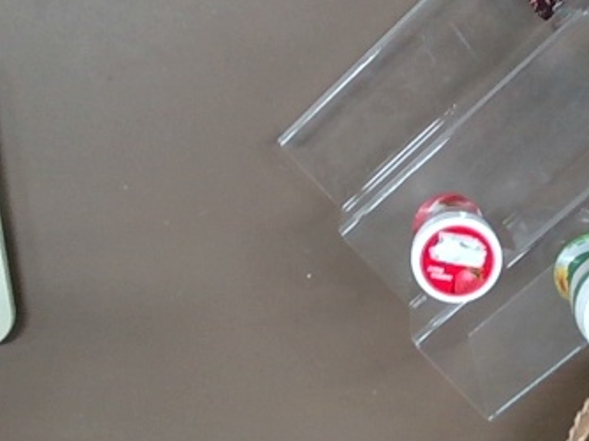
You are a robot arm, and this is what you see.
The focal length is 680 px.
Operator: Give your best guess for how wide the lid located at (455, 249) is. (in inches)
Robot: 2 in
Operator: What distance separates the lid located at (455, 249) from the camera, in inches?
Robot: 16 in
